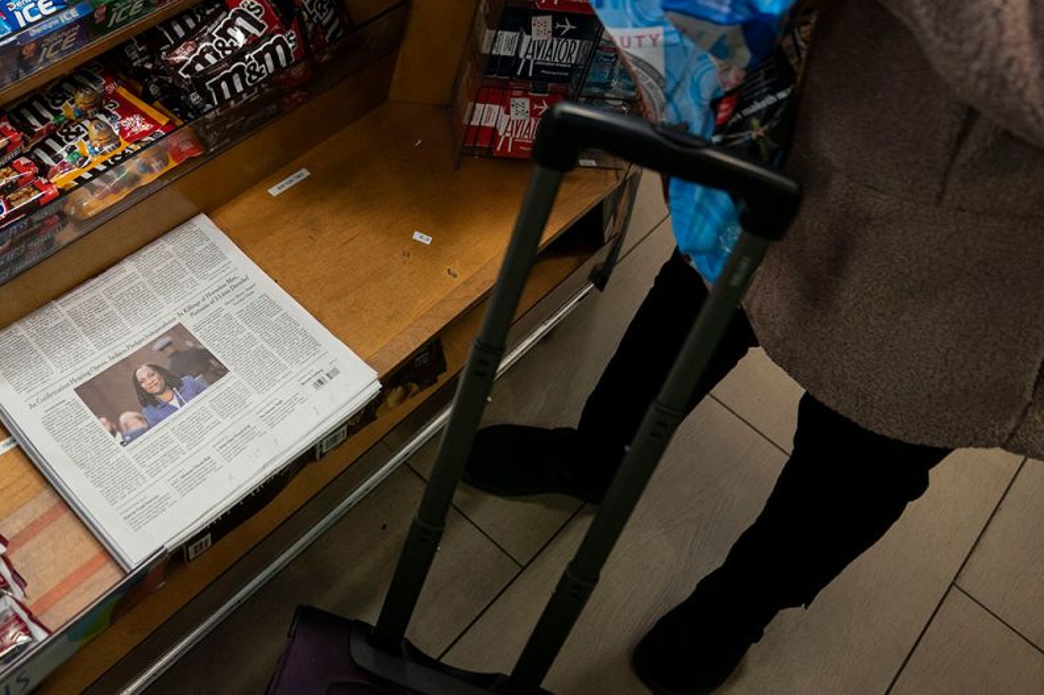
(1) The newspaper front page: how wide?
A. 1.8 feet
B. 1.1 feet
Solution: B
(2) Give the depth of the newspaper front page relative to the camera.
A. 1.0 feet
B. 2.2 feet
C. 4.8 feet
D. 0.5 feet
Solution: C
